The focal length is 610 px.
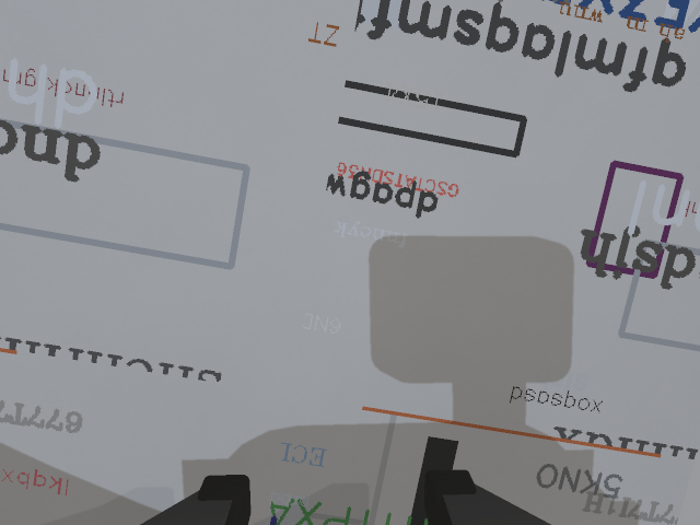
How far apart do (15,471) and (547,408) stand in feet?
0.41

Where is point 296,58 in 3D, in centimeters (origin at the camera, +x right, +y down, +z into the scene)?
(-1.1, -4.4, 12.9)

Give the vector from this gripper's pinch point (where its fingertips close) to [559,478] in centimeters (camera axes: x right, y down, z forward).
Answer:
(5.4, 0.3, 1.8)

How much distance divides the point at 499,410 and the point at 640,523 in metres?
0.05

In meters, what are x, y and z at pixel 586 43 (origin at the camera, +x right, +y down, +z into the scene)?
(0.051, -0.048, 0.131)

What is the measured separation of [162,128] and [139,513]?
9.0 cm

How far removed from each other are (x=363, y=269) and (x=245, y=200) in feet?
0.10

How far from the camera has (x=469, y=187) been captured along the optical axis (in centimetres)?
13.5

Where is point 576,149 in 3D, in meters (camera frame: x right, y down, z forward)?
(0.051, -0.025, 0.135)

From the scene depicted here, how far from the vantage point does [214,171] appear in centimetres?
13.2

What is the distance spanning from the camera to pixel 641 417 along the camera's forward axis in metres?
0.15

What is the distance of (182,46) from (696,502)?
6.39 inches

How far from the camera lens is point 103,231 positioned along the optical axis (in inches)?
5.25

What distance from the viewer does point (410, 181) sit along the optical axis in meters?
0.13

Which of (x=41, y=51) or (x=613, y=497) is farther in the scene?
(x=613, y=497)

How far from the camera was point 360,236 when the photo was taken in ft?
0.45

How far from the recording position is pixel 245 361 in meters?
0.14

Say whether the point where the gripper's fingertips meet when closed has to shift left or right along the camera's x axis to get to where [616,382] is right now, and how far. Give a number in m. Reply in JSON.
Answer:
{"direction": "right", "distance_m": 0.066}

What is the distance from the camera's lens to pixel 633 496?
0.15 meters

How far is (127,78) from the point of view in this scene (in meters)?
0.13

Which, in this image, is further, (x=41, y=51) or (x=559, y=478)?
(x=559, y=478)

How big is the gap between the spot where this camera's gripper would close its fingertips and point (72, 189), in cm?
8.7

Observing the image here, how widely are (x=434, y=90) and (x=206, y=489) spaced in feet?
0.32
